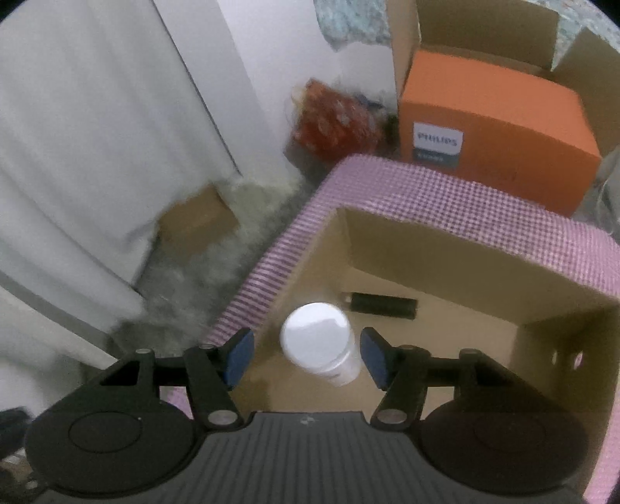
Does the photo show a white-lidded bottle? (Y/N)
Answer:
Y
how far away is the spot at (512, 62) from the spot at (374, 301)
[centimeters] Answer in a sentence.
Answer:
From the spot at (374, 301) to the spot at (512, 62) it is 79.8 centimetres.
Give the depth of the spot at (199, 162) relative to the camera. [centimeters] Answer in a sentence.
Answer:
The spot at (199, 162) is at a depth of 111.5 centimetres.
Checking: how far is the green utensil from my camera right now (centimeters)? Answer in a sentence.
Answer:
I don't see any green utensil in this image.
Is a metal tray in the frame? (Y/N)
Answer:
N
